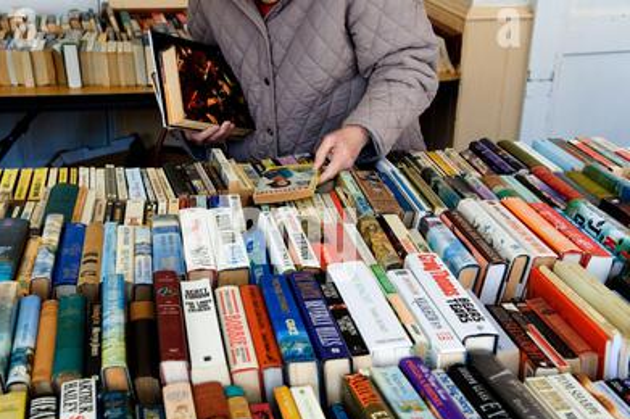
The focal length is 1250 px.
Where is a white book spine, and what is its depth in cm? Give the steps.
Pixel: (203, 334)
Opposite edges: (194, 281), (213, 381)
Size in pixels = √((213 − 194)² + (381 − 281)²) = 102 px
Actual size ≈ 16.7 cm
Depth = focal length × actual size / size in pixels = 1250 × 16.7 / 102 = 204.7 cm
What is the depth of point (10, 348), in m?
2.036
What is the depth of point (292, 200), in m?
2.626
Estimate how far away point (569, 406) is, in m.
1.907
